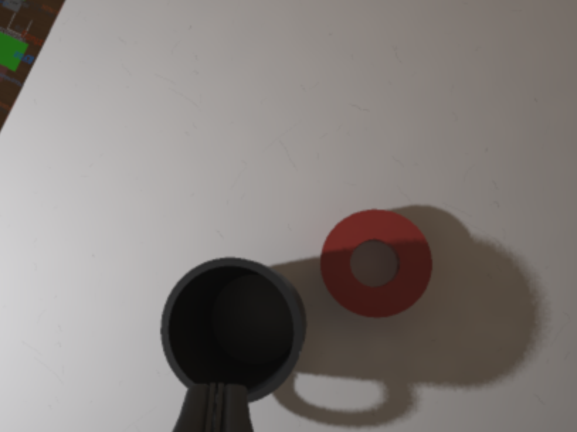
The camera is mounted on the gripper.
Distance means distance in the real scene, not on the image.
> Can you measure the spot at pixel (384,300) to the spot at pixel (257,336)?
3.6 inches
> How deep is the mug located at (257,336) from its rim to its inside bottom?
2.9 inches
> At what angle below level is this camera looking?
80°
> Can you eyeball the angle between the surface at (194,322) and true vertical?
4°
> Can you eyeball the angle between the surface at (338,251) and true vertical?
90°
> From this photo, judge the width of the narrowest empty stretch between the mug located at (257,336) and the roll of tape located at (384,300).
0.7 inches
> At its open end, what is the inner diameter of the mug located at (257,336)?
2.8 inches
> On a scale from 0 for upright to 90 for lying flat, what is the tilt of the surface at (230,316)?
90°
